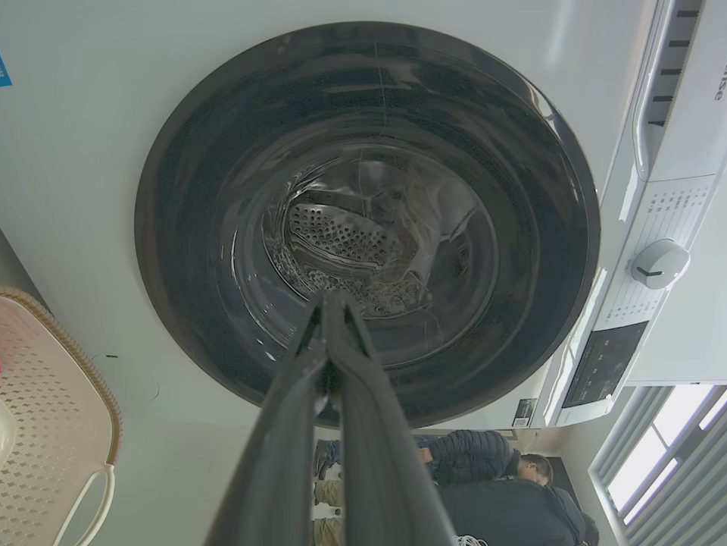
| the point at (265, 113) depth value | 12.3 in |
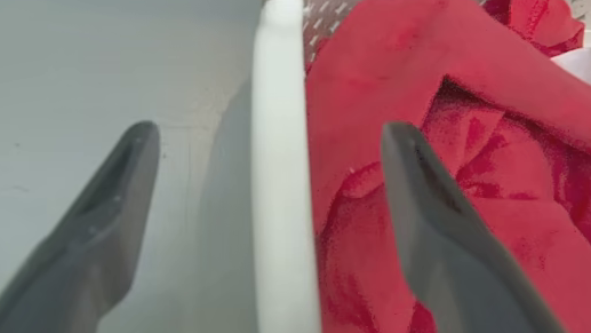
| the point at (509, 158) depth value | 6.4 in |
